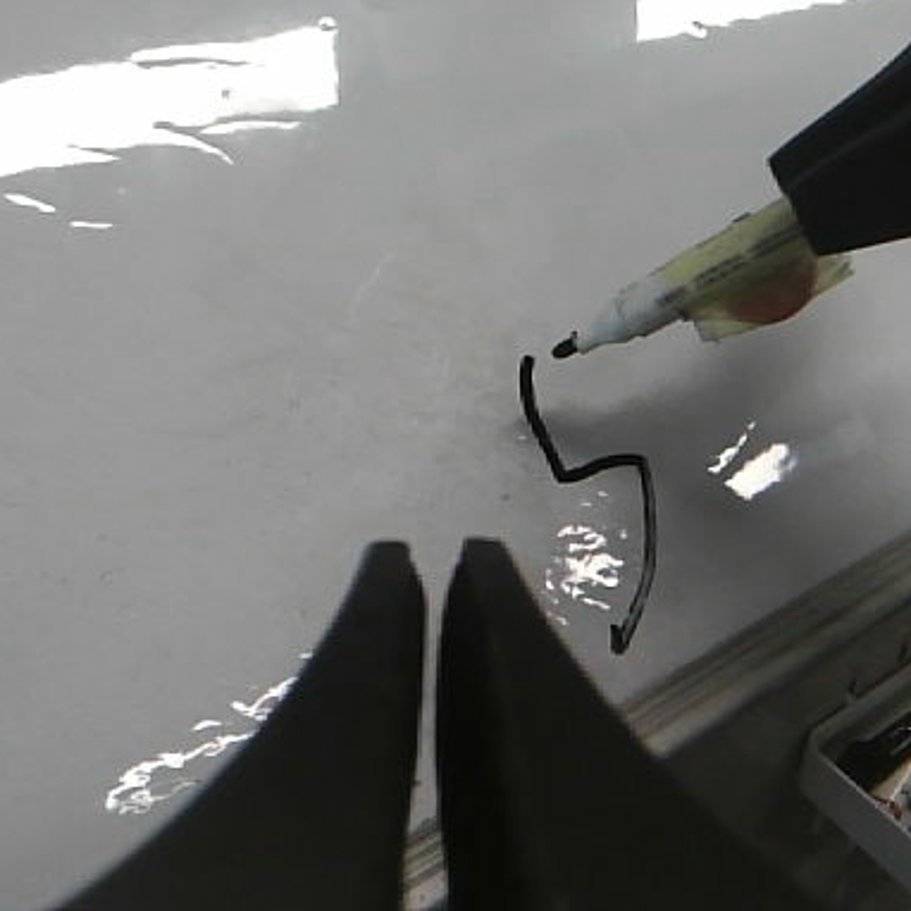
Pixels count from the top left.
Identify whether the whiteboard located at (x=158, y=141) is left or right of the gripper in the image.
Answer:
Left.
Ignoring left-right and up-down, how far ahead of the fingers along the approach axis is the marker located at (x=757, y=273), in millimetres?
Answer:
Approx. 203 mm.
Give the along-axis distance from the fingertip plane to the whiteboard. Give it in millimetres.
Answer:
Approx. 221 mm.
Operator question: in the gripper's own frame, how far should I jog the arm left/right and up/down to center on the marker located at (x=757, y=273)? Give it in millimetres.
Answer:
Right: 90 mm; down: 36 mm.
